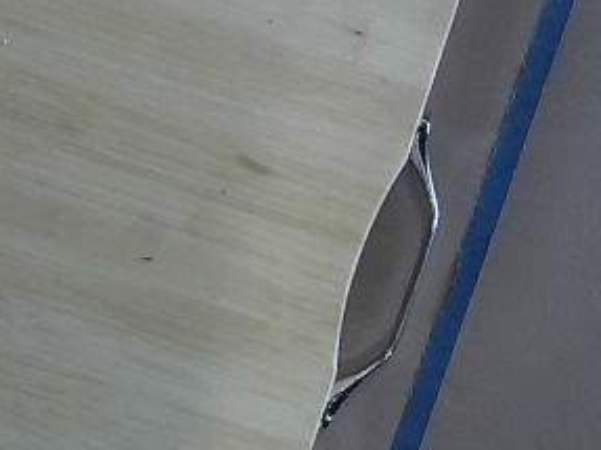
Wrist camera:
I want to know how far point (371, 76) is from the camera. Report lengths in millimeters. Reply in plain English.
The depth of point (371, 76) is 329 mm.
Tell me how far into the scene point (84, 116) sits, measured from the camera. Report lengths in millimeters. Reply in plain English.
In camera coordinates, point (84, 116) has a depth of 335 mm.
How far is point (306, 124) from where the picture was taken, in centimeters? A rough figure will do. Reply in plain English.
Point (306, 124) sits 33 cm from the camera.
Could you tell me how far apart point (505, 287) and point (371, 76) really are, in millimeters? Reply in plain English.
From point (505, 287) to point (371, 76) it is 92 mm.
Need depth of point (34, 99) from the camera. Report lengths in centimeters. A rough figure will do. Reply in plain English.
From where the picture was taken, point (34, 99) is about 33 cm away.
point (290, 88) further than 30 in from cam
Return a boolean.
False
